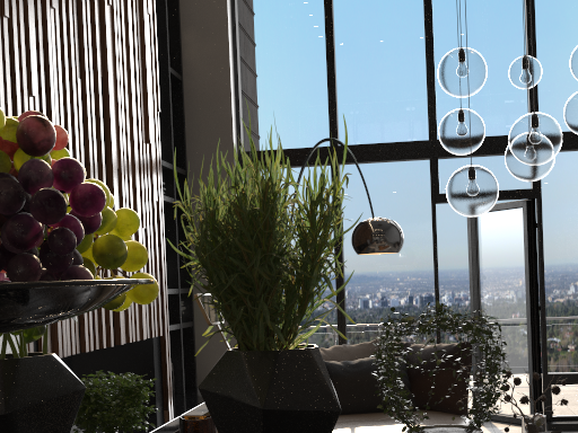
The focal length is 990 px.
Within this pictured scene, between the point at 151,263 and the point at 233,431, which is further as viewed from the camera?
the point at 151,263

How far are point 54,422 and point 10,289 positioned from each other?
0.50 metres

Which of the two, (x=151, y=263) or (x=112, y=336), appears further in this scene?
(x=151, y=263)

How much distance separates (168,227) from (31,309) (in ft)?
25.2

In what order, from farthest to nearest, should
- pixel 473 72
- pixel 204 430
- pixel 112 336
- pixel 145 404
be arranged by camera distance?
pixel 145 404 → pixel 112 336 → pixel 473 72 → pixel 204 430

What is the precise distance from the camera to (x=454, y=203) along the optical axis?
4.54 metres

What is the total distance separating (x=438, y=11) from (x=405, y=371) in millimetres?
3450

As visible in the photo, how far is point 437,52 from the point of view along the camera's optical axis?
8.74m

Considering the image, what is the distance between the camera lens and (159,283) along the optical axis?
6.93 metres

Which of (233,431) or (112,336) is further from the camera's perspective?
(112,336)

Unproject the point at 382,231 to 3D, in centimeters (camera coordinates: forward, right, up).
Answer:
(588, 55, -9)

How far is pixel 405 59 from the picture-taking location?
878 cm

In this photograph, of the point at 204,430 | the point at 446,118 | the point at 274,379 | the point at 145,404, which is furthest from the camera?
the point at 145,404

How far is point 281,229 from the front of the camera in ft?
3.00

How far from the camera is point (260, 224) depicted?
2.98ft

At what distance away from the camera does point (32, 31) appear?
16.1ft

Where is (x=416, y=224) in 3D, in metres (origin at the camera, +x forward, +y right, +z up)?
(8.67, 1.11, -0.08)

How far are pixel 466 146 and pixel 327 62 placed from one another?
384 centimetres

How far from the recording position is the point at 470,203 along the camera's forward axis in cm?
449

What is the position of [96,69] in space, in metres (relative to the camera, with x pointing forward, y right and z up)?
(5.89, -1.13, 0.85)

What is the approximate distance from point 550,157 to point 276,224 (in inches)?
149

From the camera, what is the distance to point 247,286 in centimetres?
94

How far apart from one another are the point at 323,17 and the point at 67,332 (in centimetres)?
468
